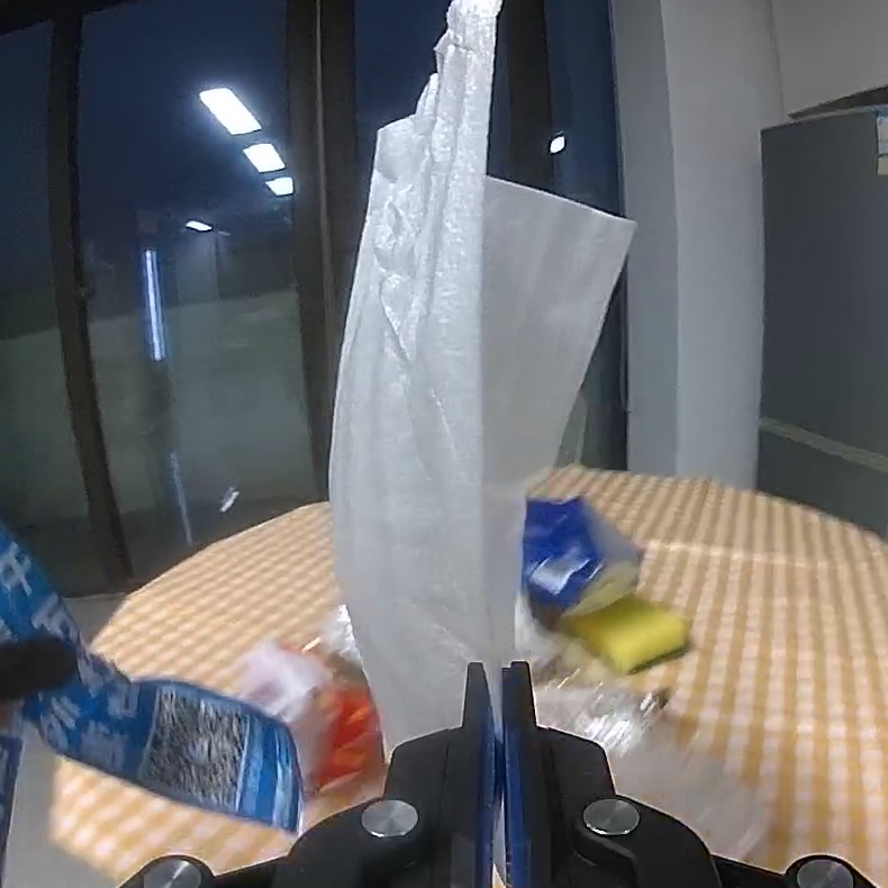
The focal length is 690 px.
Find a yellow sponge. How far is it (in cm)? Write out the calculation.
Location: (631, 631)
Edges: (583, 651), (686, 617)
Span in the image = sqrt((686 - 583)^2 + (651 - 617)^2) = 108 px
Real span ≈ 7.7 cm
Depth = focal length * real span / span in the image = 690 * 7.7 / 108 = 49.2 cm
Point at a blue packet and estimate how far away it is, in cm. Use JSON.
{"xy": [563, 536], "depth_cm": 45.8}
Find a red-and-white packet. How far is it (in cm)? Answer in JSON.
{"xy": [315, 704], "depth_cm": 32.8}
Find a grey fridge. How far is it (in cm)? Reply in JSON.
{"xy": [842, 310], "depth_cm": 131.2}
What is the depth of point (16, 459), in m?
2.05
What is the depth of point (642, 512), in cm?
75.5
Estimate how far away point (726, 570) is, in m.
0.60
